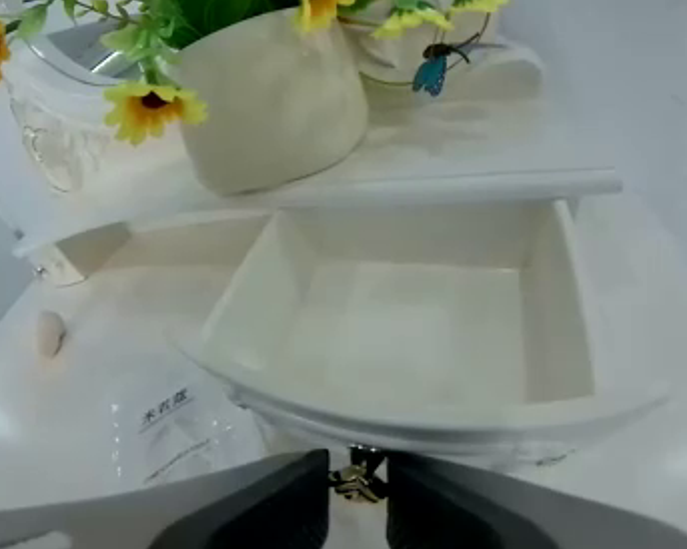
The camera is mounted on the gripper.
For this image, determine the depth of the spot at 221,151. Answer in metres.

0.14m.

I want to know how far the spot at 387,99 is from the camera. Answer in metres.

0.21m.

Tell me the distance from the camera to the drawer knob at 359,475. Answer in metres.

0.09m.

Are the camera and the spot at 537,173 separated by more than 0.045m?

Yes.

